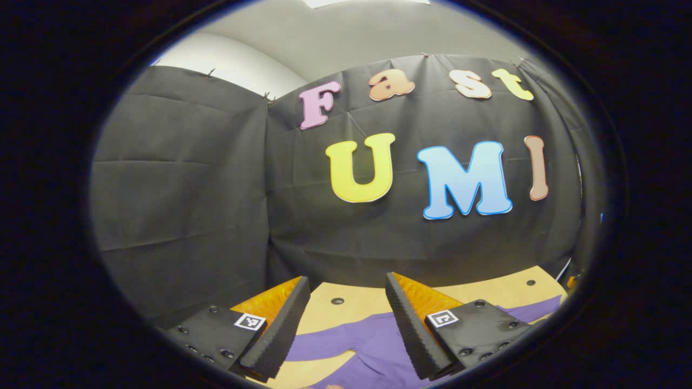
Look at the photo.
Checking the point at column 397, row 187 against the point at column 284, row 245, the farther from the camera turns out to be the point at column 284, row 245.
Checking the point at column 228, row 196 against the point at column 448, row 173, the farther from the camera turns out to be the point at column 228, row 196.
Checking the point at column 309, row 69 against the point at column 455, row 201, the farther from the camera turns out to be the point at column 309, row 69.
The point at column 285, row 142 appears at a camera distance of 109.9 cm.
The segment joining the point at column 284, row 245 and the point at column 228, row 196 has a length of 49.8 cm.
